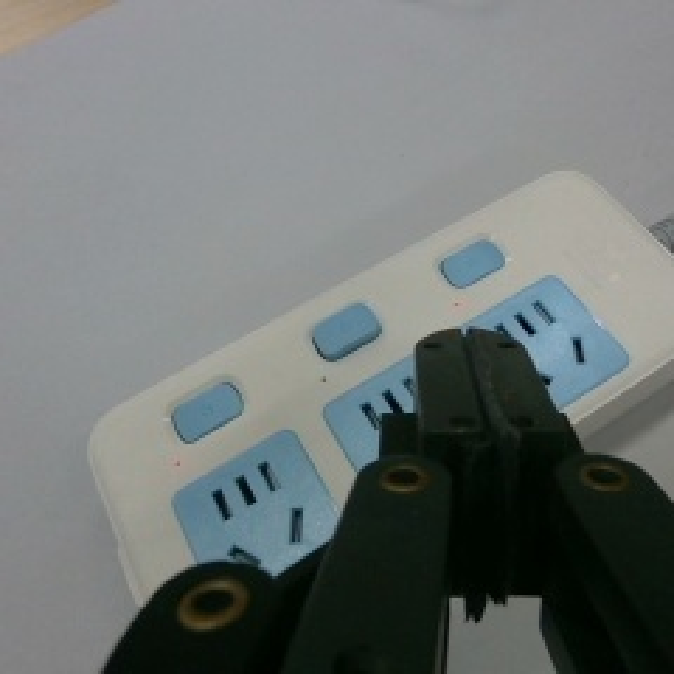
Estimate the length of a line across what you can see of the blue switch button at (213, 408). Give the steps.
Physical size ≈ 1.8 cm
Endpoints: (175, 428), (240, 395)
Size in the image = √((240 − 175)² + (428 − 395)²) = 73 px
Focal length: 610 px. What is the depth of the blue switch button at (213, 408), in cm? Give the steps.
Depth = focal length × physical size ÷ size in the image = 610 × 1.8 ÷ 73 = 15.0 cm
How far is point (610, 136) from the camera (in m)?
0.240
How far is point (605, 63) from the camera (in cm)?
26.2
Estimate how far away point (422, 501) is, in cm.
6.8
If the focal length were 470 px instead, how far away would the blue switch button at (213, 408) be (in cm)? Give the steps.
Depth = focal length × physical size ÷ size in the image = 470 × 1.8 ÷ 73 = 11.6 cm
